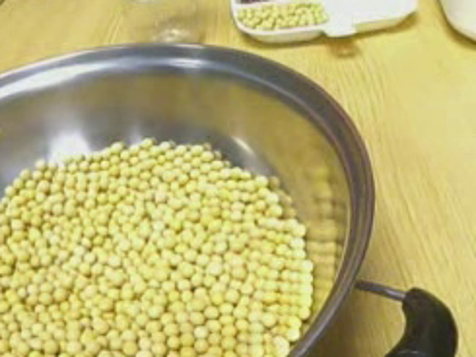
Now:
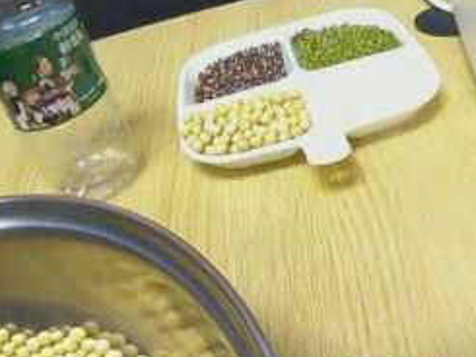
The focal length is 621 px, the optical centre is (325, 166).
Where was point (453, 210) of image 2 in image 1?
[418, 75]
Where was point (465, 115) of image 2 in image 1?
[431, 27]
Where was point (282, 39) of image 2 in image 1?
out of view
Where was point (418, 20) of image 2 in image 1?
out of view
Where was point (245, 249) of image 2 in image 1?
hidden
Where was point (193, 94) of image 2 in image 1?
out of view
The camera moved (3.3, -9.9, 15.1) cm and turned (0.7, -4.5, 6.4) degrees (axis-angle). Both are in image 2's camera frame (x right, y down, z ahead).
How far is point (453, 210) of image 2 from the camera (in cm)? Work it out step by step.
Same point in image 1: (418, 75)
Lens distortion: too large to triangulate
Depth by eye ≈ 27.5 cm
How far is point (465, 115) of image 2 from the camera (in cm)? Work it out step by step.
Same point in image 1: (431, 27)
Lens distortion: too large to triangulate
Depth by eye ≈ 33.2 cm
